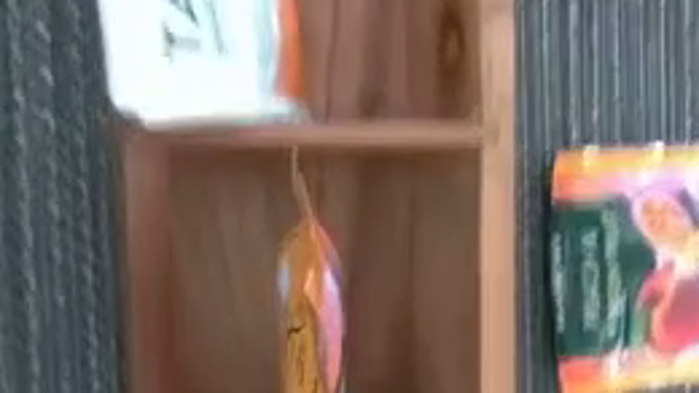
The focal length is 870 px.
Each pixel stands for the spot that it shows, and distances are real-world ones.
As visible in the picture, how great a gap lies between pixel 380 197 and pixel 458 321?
38 mm

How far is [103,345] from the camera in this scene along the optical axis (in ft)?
0.656

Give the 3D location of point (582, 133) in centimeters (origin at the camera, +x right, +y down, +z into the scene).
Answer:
(6.1, -1.6, 24.0)

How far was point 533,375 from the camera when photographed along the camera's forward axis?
0.232 m

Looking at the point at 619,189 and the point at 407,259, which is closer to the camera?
the point at 407,259

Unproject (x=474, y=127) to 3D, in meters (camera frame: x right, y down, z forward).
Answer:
(0.025, -0.014, 0.186)

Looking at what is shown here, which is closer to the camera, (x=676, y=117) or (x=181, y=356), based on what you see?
(x=181, y=356)

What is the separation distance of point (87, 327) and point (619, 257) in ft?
0.459

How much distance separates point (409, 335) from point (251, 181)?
0.052 metres

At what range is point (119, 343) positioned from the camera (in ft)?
0.661

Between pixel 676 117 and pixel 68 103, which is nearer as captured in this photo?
pixel 68 103

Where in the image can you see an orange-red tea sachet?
(310, 321)

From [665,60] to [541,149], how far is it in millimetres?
44

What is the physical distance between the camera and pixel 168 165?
20.6 cm

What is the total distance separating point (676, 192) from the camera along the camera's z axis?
0.244 m

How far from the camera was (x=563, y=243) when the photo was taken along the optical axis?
23.5cm

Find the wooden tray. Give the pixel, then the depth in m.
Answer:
[444,200], 0.194 m

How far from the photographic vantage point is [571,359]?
0.233 m

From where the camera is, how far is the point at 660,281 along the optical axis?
0.792 feet
